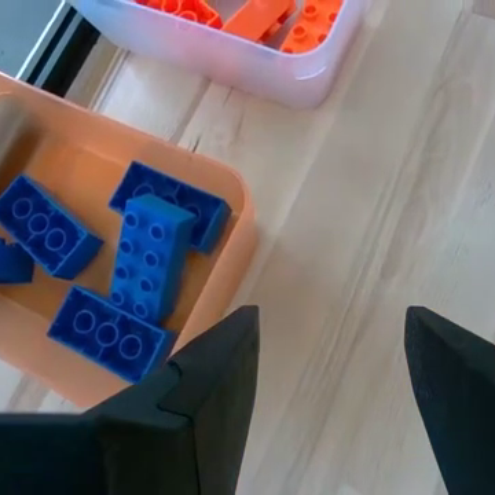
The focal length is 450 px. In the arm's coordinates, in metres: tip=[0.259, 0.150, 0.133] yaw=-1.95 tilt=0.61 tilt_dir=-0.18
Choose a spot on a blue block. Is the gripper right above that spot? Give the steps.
Blue block: at (43, 227)
Spot straight below the gripper: (353, 350)
Error right in the picture ≈ -0.186 m
Error up in the picture ≈ 0.072 m
Picture right, in the arm's axes = (cos(yaw), sin(yaw)) = (cos(-1.95), sin(-1.95)) = (-0.370, -0.929)
Picture up, in the arm's axes = (-sin(yaw), cos(yaw)) = (0.929, -0.370)
Move = error right * picture right + error up * picture up = -0.186 * (-0.370, -0.929) + 0.072 * (0.929, -0.370) = (0.136, 0.146) m
Target = tip + move = (0.259, 0.150) + (0.136, 0.146) = (0.395, 0.296) m
Distance to move = sqrt(0.136^2 + 0.146^2) = 0.200 m
Lined up (within 0.02 m)? 0.200 >= 0.02, so no
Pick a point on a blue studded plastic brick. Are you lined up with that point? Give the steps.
Blue studded plastic brick: at (145, 180)
Spot straight below the gripper: (353, 350)
Error right in the picture ≈ -0.121 m
Error up in the picture ≈ 0.098 m
Picture right, in the arm's axes = (cos(yaw), sin(yaw)) = (cos(-1.95), sin(-1.95)) = (-0.370, -0.929)
Picture up, in the arm's axes = (-sin(yaw), cos(yaw)) = (0.929, -0.370)
Move = error right * picture right + error up * picture up = -0.121 * (-0.370, -0.929) + 0.098 * (0.929, -0.370) = (0.136, 0.076) m
Target = tip + move = (0.259, 0.150) + (0.136, 0.076) = (0.395, 0.226) m
Distance to move = sqrt(0.136^2 + 0.076^2) = 0.156 m
Lined up (within 0.02 m)? 0.156 >= 0.02, so no
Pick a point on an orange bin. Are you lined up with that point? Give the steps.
Orange bin: at (3, 131)
Spot straight below the gripper: (353, 350)
Error right in the picture ≈ -0.216 m
Error up in the picture ≈ 0.135 m
Picture right, in the arm's axes = (cos(yaw), sin(yaw)) = (cos(-1.95), sin(-1.95)) = (-0.370, -0.929)
Picture up, in the arm's axes = (-sin(yaw), cos(yaw)) = (0.929, -0.370)
Move = error right * picture right + error up * picture up = -0.216 * (-0.370, -0.929) + 0.135 * (0.929, -0.370) = (0.205, 0.151) m
Target = tip + move = (0.259, 0.150) + (0.205, 0.151) = (0.464, 0.301) m
Distance to move = sqrt(0.205^2 + 0.151^2) = 0.255 m
Lined up (within 0.02 m)? 0.255 >= 0.02, so no
